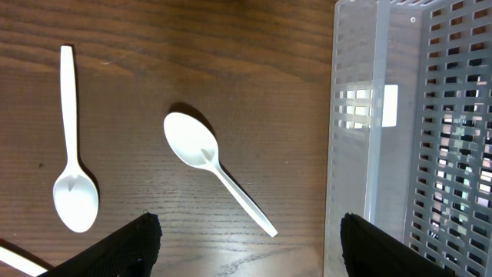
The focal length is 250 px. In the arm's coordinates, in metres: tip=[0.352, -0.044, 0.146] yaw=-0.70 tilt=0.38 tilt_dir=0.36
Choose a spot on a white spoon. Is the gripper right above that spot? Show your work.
White spoon: at (192, 141)
Spot straight below the gripper: (216, 155)
Offset right in the picture ≈ -0.023 m
Offset up in the picture ≈ 0.013 m
Picture right, in the arm's axes = (cos(yaw), sin(yaw)) = (cos(-0.70), sin(-0.70)) = (0.765, -0.644)
Picture up, in the arm's axes = (-sin(yaw), cos(yaw)) = (0.644, 0.765)
Move = offset right × picture right + offset up × picture up = -0.023 × (0.765, -0.644) + 0.013 × (0.644, 0.765) = (-0.009, 0.025) m
New position = tip + move = (0.352, -0.044) + (-0.009, 0.025) = (0.343, -0.019) m
Length of the move = √((-0.009)² + 0.025²) = 0.027 m
Lined up (within 0.02 m)? 0.027 ≥ 0.02, so no
